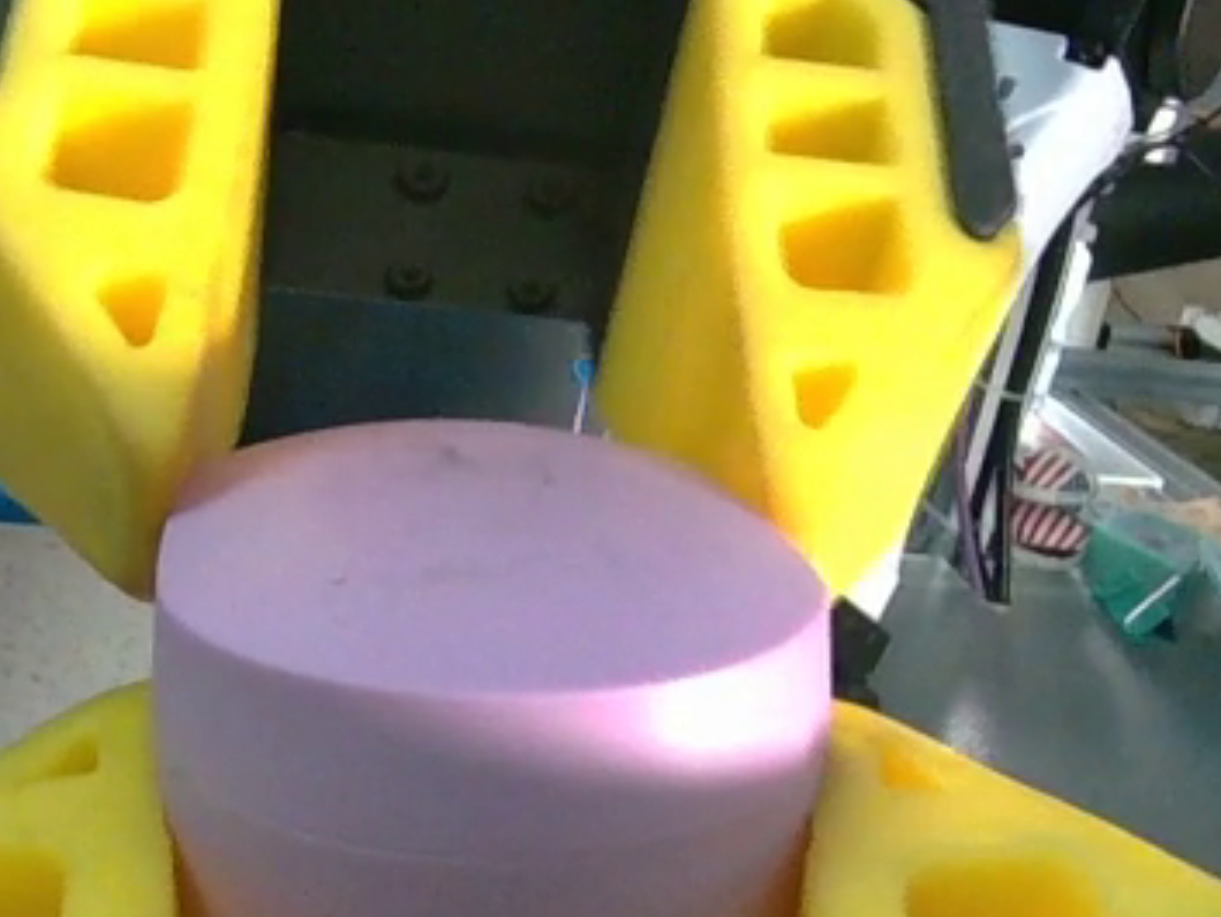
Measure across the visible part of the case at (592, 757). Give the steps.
Physical size ~ 3.7 cm
Edge pixels: (157, 757), (828, 757)
Size in the image = 828 - 157 = 671 px
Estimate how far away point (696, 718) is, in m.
0.066
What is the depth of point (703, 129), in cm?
11.5
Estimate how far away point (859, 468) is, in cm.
9.5
